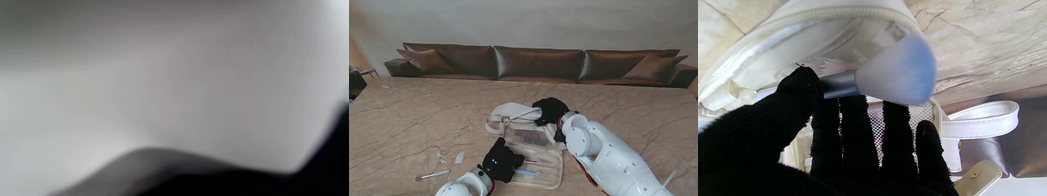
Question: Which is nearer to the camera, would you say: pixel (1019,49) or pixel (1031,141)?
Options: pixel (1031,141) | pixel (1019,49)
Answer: pixel (1019,49)

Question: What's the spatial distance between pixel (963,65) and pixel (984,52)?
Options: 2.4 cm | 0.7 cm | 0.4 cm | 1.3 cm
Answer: 2.4 cm

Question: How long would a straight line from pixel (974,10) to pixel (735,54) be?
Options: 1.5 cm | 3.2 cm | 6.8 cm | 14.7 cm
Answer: 14.7 cm

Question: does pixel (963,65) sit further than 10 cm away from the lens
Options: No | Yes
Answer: Yes

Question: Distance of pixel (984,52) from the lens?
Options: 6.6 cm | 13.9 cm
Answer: 13.9 cm

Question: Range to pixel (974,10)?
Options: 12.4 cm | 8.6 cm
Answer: 8.6 cm

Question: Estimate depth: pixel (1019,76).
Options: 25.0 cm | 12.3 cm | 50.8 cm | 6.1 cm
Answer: 25.0 cm

